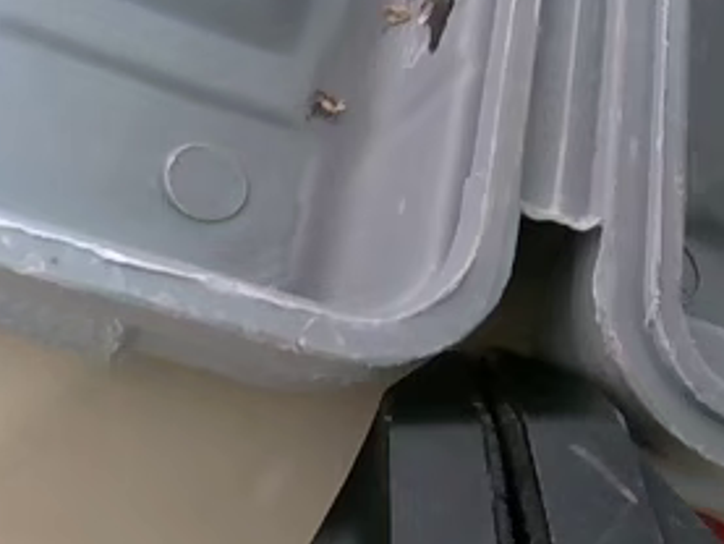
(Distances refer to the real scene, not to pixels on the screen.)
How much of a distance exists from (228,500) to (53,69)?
0.144ft

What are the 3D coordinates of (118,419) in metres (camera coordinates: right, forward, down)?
(-0.023, 0.098, 0.014)

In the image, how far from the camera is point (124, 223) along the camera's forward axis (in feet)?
0.33

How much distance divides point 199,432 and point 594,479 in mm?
43

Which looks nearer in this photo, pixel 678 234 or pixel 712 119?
pixel 678 234

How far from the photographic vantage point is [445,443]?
7.5cm

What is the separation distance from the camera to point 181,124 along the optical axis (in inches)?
3.96

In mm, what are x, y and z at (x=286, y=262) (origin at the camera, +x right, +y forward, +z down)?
(-7, 102, -1)

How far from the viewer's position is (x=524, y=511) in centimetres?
7.0

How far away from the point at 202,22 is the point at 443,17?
0.02 metres

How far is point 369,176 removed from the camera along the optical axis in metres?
0.10

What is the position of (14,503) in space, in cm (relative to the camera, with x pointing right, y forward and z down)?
(-3.1, 9.3, 2.1)

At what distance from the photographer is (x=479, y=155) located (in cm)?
8.6

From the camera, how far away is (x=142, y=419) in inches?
3.88

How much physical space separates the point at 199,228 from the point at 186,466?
0.02 meters

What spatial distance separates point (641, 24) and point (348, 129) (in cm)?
3.1

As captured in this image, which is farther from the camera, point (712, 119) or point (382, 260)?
point (712, 119)

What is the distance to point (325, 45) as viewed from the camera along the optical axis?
0.360ft

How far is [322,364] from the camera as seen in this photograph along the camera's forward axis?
77mm

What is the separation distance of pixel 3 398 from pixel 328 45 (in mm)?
48
